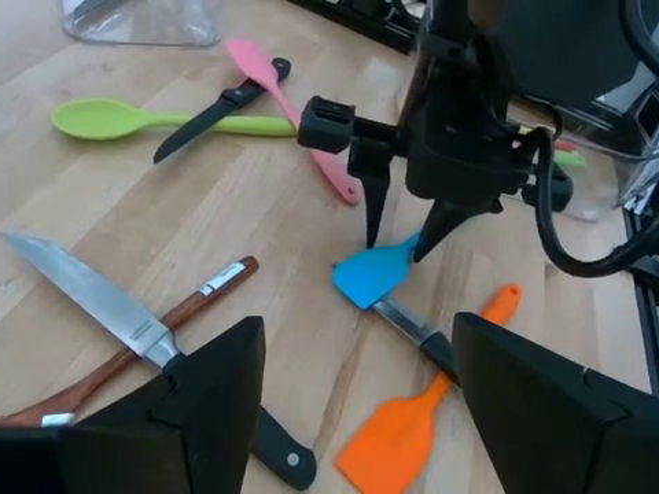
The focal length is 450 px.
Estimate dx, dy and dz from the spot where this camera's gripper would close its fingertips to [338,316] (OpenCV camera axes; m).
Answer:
(0.000, 0.027, 0.191)

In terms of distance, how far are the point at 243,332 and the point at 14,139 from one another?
0.317 m

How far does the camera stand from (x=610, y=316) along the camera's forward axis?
1.231 ft

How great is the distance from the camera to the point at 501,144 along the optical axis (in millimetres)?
235

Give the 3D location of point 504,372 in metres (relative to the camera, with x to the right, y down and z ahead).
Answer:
(0.032, 0.023, 0.081)

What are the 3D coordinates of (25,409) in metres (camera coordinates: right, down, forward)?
(-0.151, 0.081, 0.213)

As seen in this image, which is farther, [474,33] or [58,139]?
[58,139]

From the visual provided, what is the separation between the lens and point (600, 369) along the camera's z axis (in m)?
0.337

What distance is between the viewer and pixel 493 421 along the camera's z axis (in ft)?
0.283

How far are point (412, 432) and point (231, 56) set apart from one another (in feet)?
1.267

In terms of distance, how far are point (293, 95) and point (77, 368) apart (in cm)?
31.5

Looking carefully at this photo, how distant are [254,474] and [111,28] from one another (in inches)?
16.46

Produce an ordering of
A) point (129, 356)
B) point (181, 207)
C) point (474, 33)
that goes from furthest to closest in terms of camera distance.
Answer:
point (181, 207) → point (129, 356) → point (474, 33)

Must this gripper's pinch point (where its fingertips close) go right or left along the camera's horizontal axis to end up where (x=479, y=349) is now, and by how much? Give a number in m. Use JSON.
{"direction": "right", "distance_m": 0.024}

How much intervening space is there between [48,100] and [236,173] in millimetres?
159

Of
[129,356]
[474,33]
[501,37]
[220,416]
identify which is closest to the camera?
[220,416]

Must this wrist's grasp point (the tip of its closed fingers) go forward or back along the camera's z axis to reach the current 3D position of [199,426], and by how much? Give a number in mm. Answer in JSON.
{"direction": "back", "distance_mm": 46}

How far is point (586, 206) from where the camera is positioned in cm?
46.0

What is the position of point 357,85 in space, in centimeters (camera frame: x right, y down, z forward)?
(3.0, -17.6, 48.6)

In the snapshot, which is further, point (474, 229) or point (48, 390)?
point (474, 229)

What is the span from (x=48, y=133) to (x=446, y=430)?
347mm

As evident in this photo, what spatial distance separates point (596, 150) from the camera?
532mm

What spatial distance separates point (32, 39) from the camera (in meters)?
0.380

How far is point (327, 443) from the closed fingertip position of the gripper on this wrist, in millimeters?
164

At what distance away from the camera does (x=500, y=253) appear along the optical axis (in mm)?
385

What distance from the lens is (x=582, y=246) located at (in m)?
0.424

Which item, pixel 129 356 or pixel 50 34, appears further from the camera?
pixel 50 34
